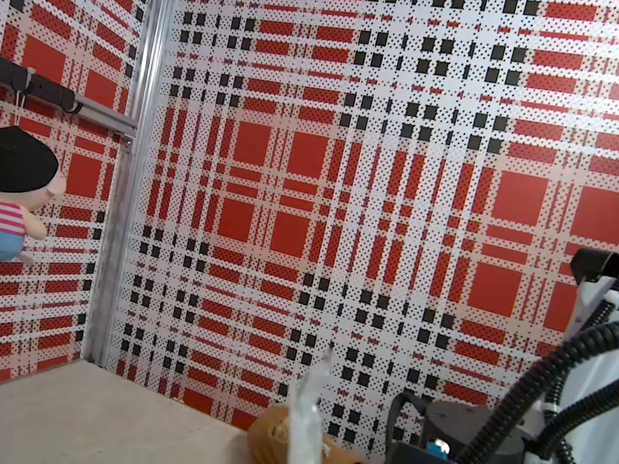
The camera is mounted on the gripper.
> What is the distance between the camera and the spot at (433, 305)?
666 millimetres
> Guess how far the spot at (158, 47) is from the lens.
817 millimetres
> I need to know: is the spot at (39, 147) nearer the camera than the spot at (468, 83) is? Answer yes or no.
Yes
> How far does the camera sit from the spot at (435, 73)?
691 millimetres
